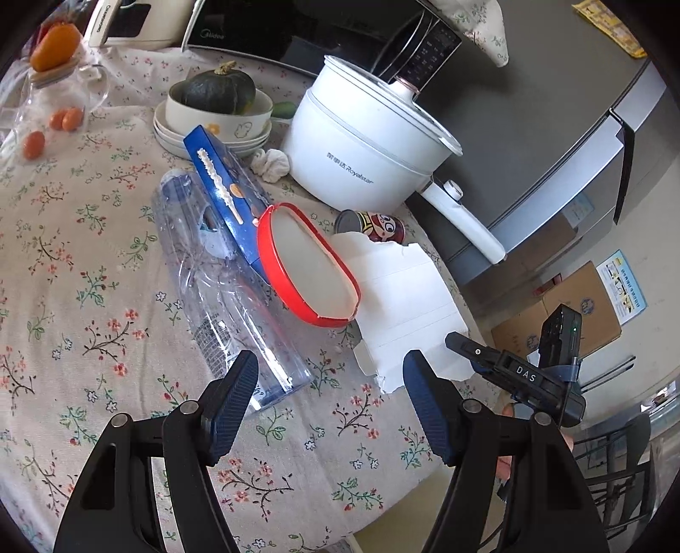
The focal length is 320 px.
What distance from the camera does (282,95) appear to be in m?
0.392

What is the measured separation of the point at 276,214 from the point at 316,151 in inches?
5.89

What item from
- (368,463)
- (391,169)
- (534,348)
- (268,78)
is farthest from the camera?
(534,348)

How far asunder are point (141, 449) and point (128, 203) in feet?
0.837

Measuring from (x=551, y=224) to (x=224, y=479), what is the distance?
0.627 m

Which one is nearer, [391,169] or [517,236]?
[391,169]

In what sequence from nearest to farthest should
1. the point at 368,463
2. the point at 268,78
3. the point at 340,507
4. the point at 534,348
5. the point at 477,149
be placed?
the point at 340,507 < the point at 368,463 < the point at 268,78 < the point at 477,149 < the point at 534,348

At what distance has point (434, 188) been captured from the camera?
14.15 inches

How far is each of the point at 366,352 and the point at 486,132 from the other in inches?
22.32

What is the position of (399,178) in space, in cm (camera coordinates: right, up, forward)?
(8.4, 13.6, 30.1)

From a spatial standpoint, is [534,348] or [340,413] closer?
[340,413]

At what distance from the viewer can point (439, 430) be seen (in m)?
0.062

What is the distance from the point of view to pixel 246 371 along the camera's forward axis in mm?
89

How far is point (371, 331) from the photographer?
0.254 m

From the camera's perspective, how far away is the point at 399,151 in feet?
0.871

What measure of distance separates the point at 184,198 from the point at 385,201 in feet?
0.825

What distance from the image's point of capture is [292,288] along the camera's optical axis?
0.166 meters

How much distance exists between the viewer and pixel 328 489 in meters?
0.164

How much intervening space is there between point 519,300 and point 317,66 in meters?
1.278

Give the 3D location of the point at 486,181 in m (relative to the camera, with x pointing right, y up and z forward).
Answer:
(0.341, 0.232, 0.473)

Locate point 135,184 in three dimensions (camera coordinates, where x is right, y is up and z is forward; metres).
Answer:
(-0.220, 0.115, 0.216)

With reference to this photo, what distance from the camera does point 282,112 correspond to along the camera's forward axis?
0.328 meters

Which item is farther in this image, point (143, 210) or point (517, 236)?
point (517, 236)
